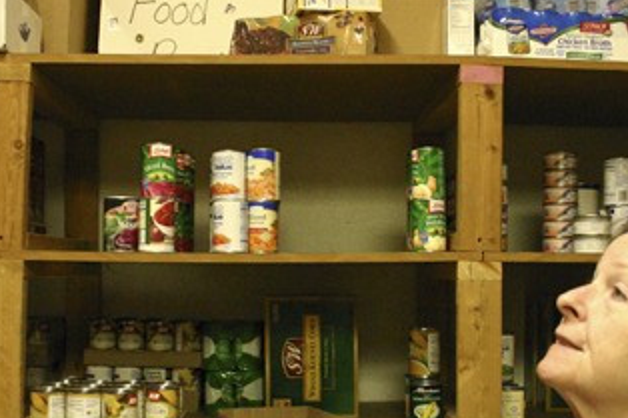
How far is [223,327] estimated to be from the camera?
2437 millimetres

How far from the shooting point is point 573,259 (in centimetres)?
203

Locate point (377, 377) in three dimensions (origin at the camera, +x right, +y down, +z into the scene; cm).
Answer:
(18, 49, 265)

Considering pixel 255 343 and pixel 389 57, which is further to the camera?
pixel 255 343

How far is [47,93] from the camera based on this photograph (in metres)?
2.22

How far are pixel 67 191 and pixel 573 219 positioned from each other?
1402 mm

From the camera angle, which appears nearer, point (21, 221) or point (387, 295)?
point (21, 221)

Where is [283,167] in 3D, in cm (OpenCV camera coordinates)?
(-9, -12, 269)

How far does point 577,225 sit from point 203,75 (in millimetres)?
939

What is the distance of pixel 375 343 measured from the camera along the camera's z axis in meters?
2.66

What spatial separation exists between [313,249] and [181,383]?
1.87 ft

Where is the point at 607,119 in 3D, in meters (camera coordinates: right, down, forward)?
(0.82, -0.25, 2.58)

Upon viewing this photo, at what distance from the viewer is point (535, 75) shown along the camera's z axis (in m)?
2.12

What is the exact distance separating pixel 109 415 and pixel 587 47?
138 centimetres

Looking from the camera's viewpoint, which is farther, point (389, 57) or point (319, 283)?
point (319, 283)

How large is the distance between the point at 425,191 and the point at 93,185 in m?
1.03

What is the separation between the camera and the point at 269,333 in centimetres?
243

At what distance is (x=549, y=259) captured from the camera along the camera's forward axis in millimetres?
2033

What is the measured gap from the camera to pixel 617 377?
4.09 ft

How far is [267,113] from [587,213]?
0.91m

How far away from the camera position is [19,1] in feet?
6.95
